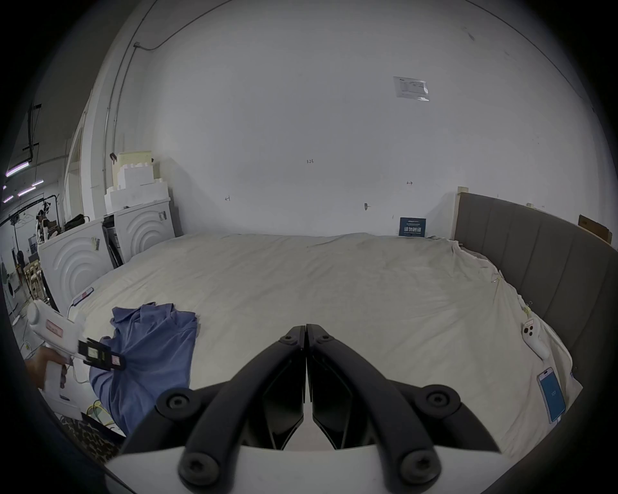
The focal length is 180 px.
Estimate the distance between the camera and point 447,308.
1) 39 cm
2) 24 cm
1
Report the depth value at point 206,269.
1) 71 cm
2) 39 cm
1
How far does the camera sit from point 238,220?
1) 378 cm
2) 130 cm
3) 265 cm
4) 185 cm
2
I want to know how far point 426,378 is from point 263,151.
1) 36 cm
2) 69 cm
3) 133 cm
3
Report the depth difference of point 263,151 with respect to point 426,378.
1) 84 cm
2) 155 cm
1
